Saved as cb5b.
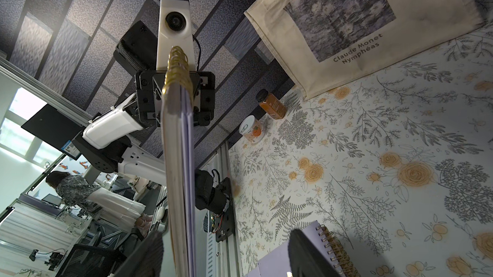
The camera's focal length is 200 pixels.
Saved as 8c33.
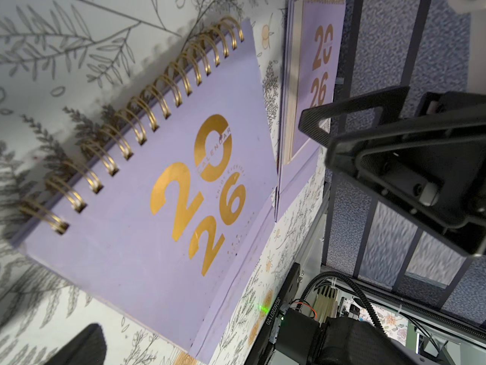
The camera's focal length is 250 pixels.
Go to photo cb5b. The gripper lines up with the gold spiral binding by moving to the right.
